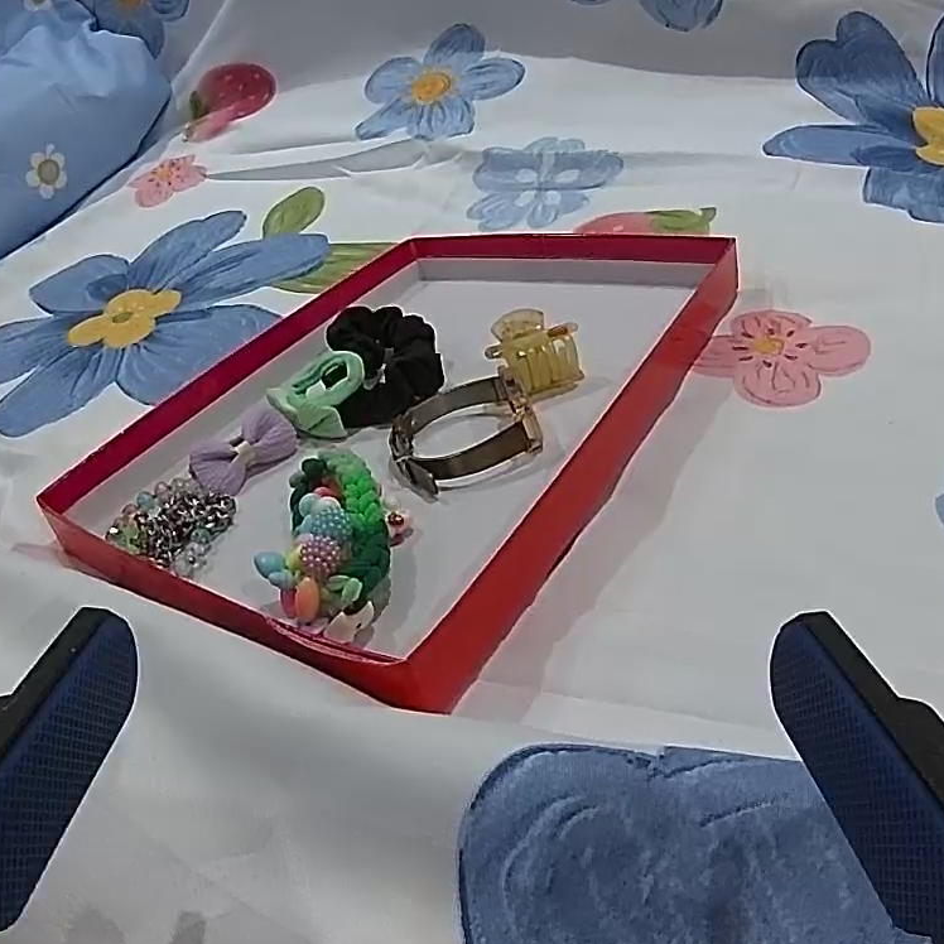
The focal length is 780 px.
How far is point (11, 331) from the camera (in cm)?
52.6
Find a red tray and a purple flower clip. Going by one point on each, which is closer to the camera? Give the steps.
Red tray: at (428, 679), depth: about 19.0 cm
Purple flower clip: at (266, 439), depth: about 34.0 cm
Depths: 19.0 < 34.0
Closer to the camera: red tray
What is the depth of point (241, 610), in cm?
21.2
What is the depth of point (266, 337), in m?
0.411
